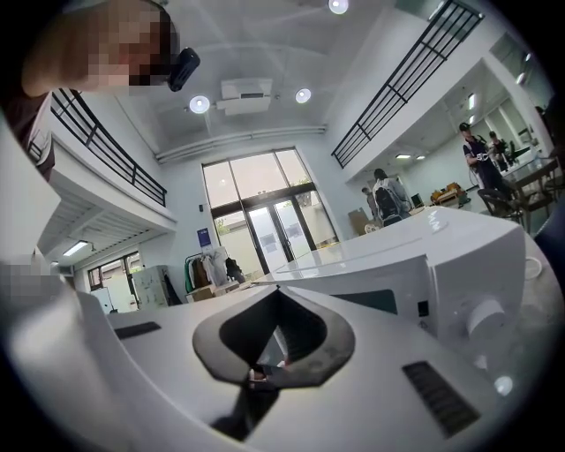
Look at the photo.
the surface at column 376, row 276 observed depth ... 0.12 meters
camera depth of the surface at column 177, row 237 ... 2.97 meters
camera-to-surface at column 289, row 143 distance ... 4.46 meters
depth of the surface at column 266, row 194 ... 4.05 meters
